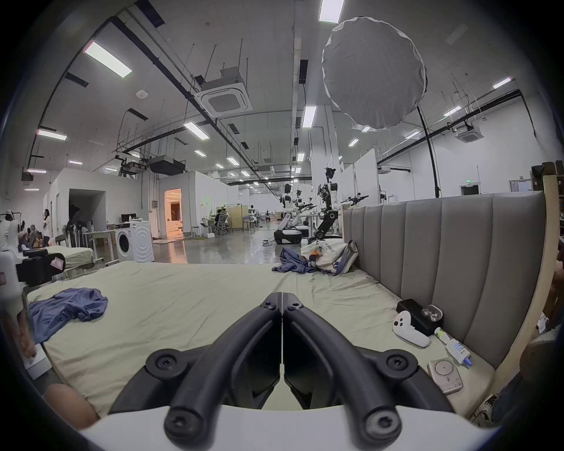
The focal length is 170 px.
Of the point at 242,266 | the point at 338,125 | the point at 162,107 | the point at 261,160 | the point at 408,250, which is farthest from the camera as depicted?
the point at 261,160

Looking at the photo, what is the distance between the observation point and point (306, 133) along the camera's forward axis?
6.465m

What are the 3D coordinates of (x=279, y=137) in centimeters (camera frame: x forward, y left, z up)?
(710.3, 12.4, 412.5)

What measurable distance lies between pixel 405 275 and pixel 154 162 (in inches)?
313.53

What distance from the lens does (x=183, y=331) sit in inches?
14.95

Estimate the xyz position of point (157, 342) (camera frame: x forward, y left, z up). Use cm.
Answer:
(30.3, 34.7, -32.5)

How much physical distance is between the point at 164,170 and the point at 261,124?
15.964 ft

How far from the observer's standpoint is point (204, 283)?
77.8 cm

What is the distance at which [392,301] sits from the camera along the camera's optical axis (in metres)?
0.470

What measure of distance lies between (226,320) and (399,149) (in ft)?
31.073

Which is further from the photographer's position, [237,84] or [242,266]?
[237,84]

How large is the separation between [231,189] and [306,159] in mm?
3793

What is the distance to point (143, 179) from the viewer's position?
5904mm

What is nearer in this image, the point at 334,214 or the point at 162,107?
the point at 334,214

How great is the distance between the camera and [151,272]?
2.927ft

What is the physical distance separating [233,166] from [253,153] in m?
1.268

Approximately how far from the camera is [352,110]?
3.213 ft

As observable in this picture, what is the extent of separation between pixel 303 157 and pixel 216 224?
4843mm

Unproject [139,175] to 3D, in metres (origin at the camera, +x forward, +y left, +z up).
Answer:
(5.768, 6.717, 2.360)

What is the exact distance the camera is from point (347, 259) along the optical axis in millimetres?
848

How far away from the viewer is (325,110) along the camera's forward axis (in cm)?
573.5

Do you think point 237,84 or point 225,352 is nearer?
point 225,352

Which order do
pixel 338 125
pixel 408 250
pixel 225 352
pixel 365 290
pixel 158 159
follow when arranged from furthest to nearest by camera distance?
1. pixel 338 125
2. pixel 158 159
3. pixel 365 290
4. pixel 408 250
5. pixel 225 352
